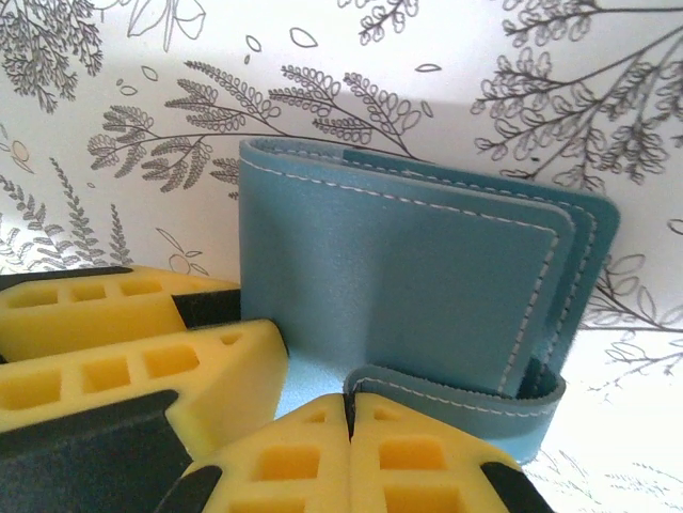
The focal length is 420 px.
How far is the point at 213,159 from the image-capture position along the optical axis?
0.379 feet

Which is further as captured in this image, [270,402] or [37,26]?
[37,26]

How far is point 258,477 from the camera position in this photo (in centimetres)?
6.6

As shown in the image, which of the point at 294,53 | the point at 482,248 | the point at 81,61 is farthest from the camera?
the point at 81,61

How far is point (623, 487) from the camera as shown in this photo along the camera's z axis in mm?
105

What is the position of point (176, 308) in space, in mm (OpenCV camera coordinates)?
(-45, 14, 110)

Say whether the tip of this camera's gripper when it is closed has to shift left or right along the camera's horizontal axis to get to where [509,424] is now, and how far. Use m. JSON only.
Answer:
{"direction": "right", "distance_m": 0.031}

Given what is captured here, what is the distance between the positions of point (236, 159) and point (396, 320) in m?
0.063

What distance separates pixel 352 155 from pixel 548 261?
49mm

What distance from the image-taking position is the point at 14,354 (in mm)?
94

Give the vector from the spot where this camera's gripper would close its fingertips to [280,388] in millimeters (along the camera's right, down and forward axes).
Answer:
(-17, -3, 8)

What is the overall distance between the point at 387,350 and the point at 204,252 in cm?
7.2

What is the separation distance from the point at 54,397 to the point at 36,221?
0.370 ft

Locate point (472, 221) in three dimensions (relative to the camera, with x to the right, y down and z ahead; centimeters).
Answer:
(2.2, -0.6, 7.1)

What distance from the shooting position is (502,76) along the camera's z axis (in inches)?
3.18

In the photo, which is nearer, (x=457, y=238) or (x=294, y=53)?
(x=457, y=238)

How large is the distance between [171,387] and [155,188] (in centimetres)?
7.4

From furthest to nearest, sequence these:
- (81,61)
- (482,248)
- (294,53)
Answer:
1. (81,61)
2. (294,53)
3. (482,248)

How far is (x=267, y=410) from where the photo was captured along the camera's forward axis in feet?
0.312

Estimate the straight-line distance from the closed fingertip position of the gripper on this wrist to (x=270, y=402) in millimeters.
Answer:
19

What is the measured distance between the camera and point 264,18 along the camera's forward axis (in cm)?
9.5

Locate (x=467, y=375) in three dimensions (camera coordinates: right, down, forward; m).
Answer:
(0.024, 0.023, 0.082)

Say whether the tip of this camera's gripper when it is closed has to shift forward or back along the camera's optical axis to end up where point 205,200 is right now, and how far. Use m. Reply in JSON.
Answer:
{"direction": "forward", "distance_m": 0.029}

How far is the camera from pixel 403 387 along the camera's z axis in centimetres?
8.6

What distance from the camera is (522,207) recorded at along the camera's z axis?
0.068m
